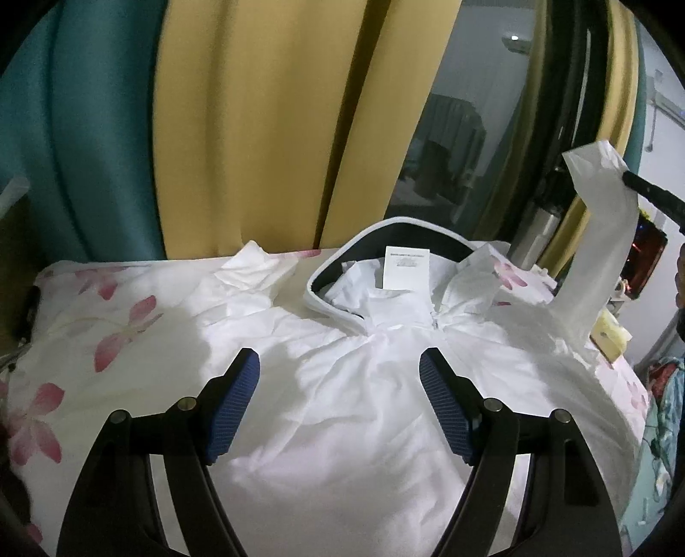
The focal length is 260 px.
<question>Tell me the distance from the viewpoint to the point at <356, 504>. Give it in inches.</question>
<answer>Approx. 5.3 inches</answer>
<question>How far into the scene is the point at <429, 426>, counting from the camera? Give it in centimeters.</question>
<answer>Approx. 19.4 centimeters</answer>
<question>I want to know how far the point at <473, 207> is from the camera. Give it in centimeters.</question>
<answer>Approx. 92.3 centimeters</answer>
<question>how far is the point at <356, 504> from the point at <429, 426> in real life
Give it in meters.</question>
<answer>Approx. 0.094 meters</answer>
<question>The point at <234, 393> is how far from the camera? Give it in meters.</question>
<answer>Approx. 0.082 meters</answer>
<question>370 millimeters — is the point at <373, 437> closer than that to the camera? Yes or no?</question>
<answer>Yes</answer>
